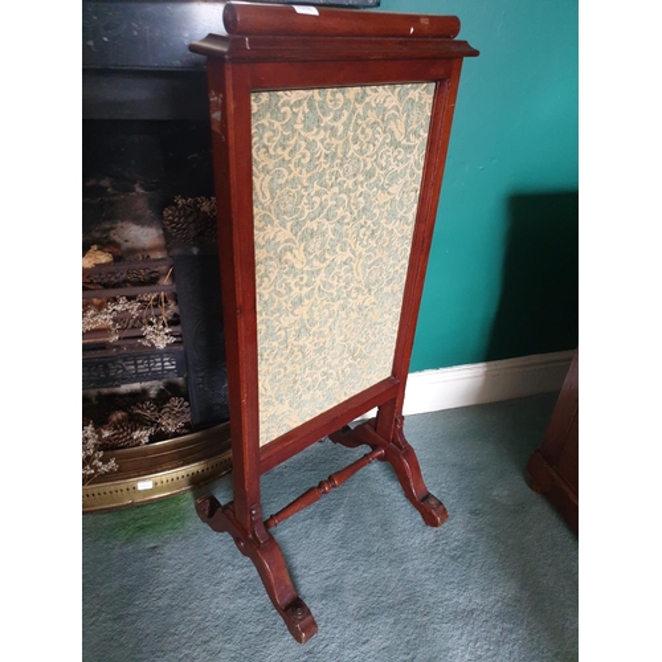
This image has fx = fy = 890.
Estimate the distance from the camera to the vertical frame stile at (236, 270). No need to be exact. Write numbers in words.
Four feet
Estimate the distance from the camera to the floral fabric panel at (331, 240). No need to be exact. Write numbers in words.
Four feet
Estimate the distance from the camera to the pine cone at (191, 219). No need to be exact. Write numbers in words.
Five feet
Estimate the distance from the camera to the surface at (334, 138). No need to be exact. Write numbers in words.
Four feet
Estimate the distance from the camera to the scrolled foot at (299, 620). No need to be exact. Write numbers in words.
Five feet
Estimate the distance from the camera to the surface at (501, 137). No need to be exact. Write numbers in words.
Six feet
